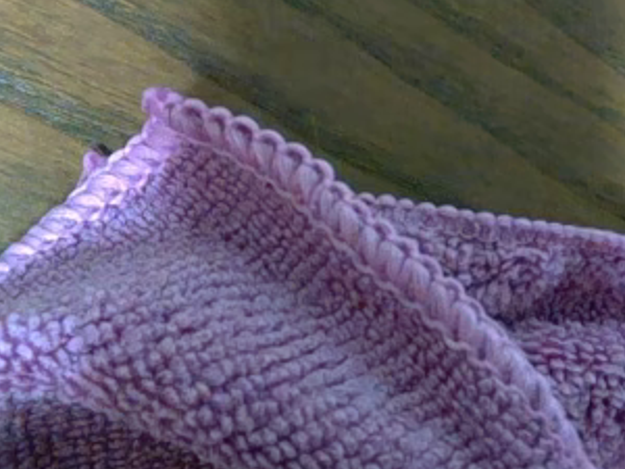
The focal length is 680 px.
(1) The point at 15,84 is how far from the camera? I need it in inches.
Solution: 3.3 inches
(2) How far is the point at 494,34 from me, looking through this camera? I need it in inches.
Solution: 4.1 inches
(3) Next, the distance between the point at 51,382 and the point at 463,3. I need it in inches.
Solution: 3.1 inches
